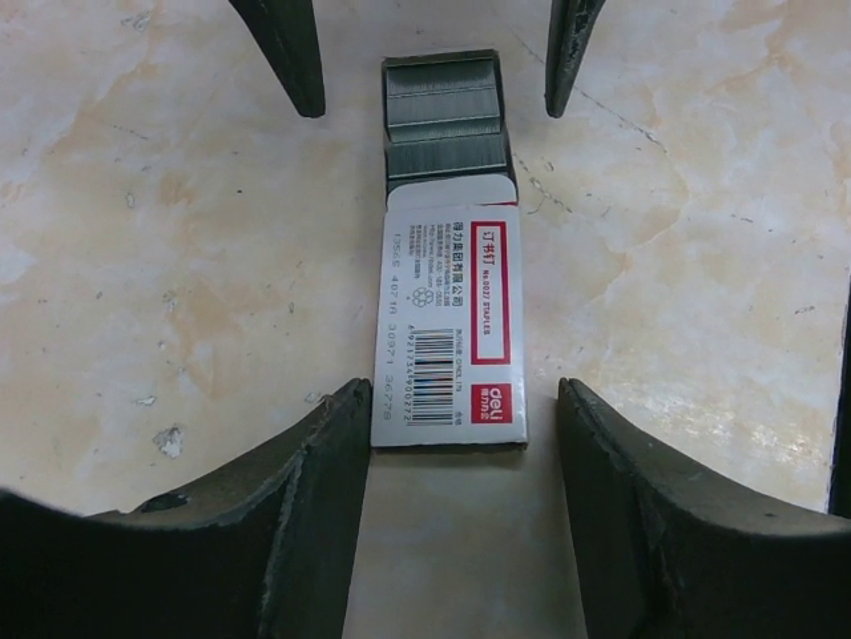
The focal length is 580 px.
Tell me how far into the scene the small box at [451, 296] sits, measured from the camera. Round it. 15 centimetres
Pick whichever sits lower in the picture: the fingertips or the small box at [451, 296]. the fingertips
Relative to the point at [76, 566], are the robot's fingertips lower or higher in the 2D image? higher
